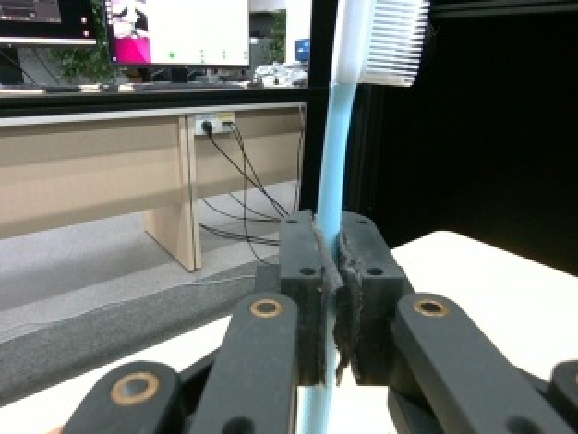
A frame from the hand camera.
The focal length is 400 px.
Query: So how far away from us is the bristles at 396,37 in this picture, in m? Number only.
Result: 0.09
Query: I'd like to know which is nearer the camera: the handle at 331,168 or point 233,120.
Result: handle at 331,168
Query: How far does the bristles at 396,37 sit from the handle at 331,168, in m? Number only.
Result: 0.03
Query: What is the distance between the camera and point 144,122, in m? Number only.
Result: 1.26
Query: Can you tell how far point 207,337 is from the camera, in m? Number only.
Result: 0.37
